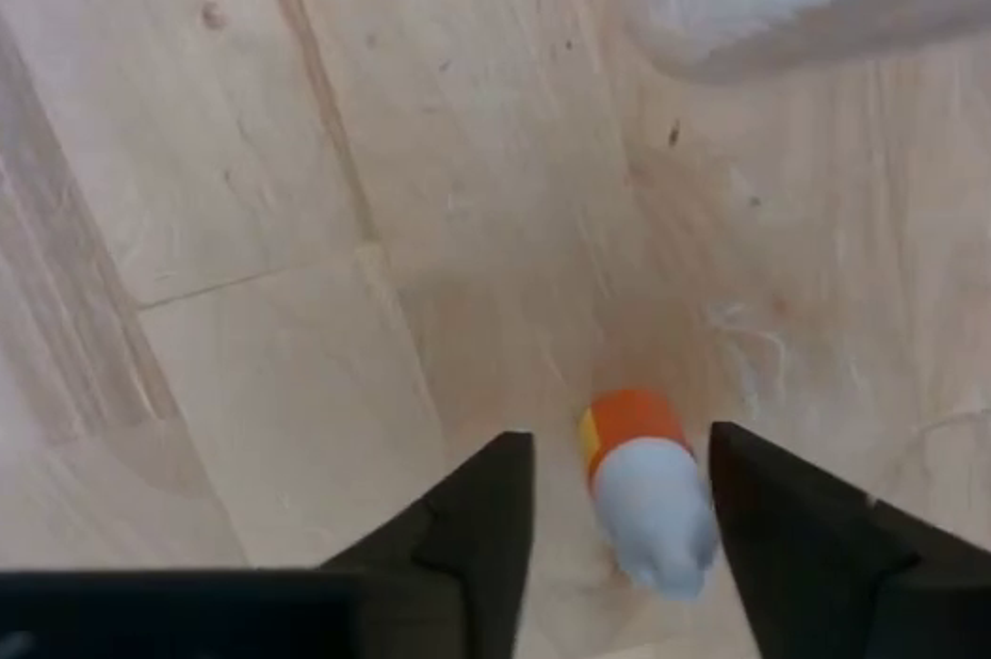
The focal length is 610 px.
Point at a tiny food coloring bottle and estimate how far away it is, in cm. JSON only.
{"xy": [647, 498], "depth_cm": 8.9}
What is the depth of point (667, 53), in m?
0.102
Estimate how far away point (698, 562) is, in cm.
8.5
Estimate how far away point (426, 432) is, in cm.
11.9
